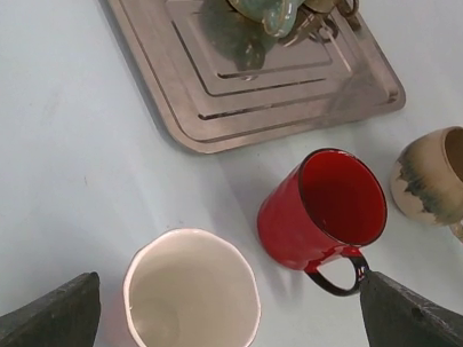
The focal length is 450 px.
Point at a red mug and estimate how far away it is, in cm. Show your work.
Pixel: (327, 210)
Opposite edges: (297, 269), (360, 161)
Size in pixels = √((360 - 297)² + (269 - 161)²) = 125 px
Actual size ≈ 11.0 cm
Depth = focal length × actual size / size in pixels = 450 × 11.0 / 125 = 39.6 cm
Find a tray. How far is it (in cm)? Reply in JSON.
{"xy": [228, 86], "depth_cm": 47.0}
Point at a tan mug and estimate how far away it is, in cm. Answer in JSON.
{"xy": [446, 174], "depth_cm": 43.9}
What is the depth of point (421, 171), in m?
0.46
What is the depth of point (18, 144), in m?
0.36
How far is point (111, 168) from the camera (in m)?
0.38
